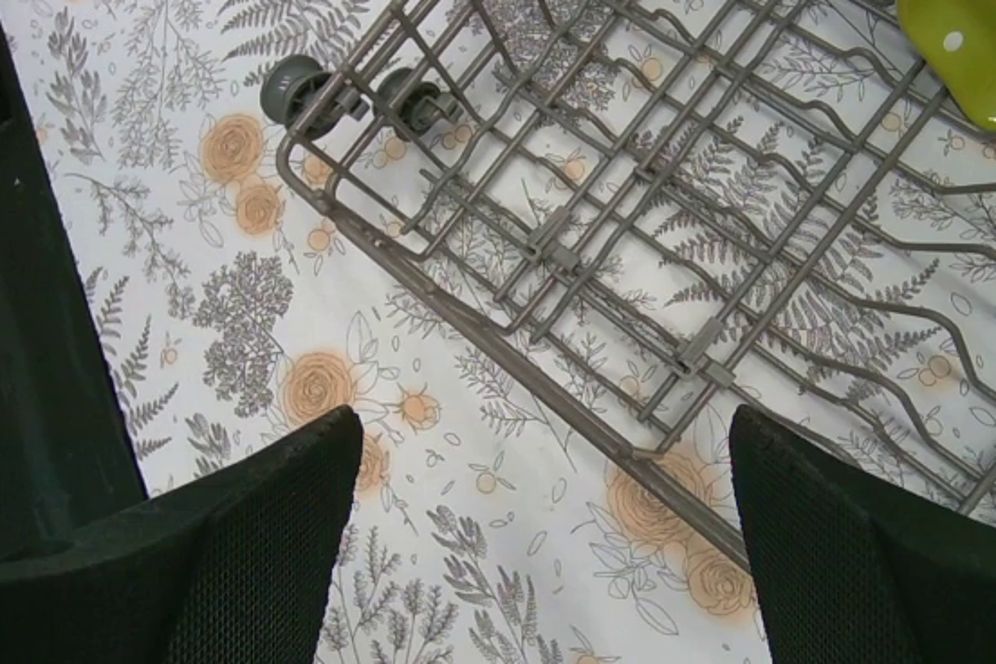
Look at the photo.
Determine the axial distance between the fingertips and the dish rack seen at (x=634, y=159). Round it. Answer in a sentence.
To be level with the dish rack seen at (x=634, y=159), the gripper must still advance 19 cm.
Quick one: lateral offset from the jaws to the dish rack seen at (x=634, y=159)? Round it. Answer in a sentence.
To line the gripper up with the dish rack seen at (x=634, y=159), it needs to move 4 cm to the right.
